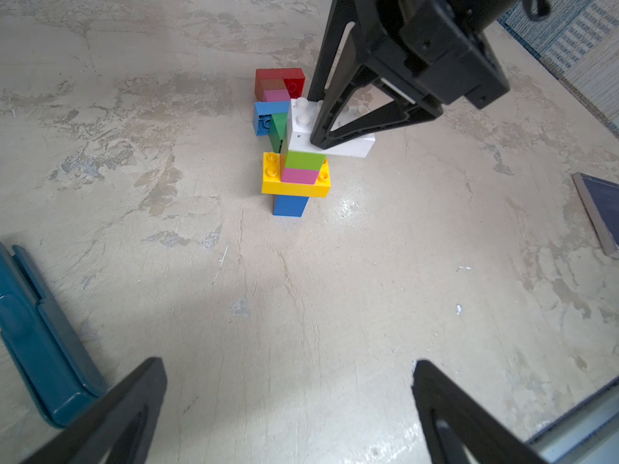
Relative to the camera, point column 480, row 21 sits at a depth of 12 cm.
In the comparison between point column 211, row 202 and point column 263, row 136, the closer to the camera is point column 211, row 202.
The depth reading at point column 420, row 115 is 16 cm.
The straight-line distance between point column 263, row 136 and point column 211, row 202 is 11 cm.
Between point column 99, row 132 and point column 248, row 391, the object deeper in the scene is point column 99, row 132.
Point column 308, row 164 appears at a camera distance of 22 cm.
